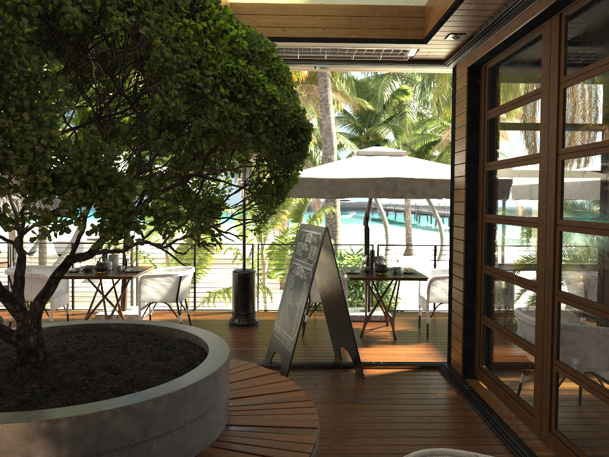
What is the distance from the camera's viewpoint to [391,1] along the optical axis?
459 centimetres

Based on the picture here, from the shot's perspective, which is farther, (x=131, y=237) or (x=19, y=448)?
(x=19, y=448)

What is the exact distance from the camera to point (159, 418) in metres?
2.11

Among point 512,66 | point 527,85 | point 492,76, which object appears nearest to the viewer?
point 527,85

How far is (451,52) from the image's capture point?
15.6 ft

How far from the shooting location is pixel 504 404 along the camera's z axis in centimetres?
426

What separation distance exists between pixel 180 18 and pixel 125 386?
1565 mm

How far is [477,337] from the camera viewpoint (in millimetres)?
4783

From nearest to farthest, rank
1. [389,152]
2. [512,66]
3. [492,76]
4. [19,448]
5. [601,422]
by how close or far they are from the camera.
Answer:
[19,448] < [601,422] < [512,66] < [492,76] < [389,152]

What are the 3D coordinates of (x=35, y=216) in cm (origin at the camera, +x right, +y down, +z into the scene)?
(-78, 0, 153)

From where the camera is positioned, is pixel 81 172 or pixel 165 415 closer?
pixel 81 172

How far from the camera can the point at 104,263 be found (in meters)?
6.31

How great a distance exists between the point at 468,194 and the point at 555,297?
61.7 inches

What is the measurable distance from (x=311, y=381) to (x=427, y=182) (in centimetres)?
228

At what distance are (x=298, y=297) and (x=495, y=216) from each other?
1863 mm

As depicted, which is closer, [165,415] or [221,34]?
[221,34]

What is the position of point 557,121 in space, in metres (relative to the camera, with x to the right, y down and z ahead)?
(1.62, -0.62, 3.38)

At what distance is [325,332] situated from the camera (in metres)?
6.53

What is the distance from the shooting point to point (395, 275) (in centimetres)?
627

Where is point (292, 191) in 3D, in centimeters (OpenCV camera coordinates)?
(-12, -27, 536)

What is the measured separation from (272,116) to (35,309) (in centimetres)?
144

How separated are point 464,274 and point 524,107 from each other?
162 cm

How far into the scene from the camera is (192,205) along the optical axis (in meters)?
1.85
